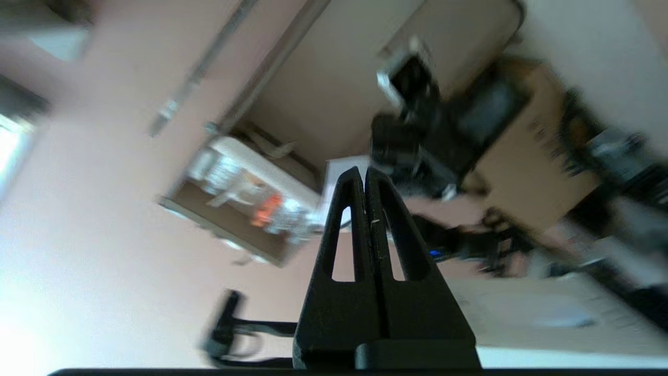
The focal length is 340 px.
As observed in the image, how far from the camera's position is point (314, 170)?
1.400m

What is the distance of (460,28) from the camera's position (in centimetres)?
84.9
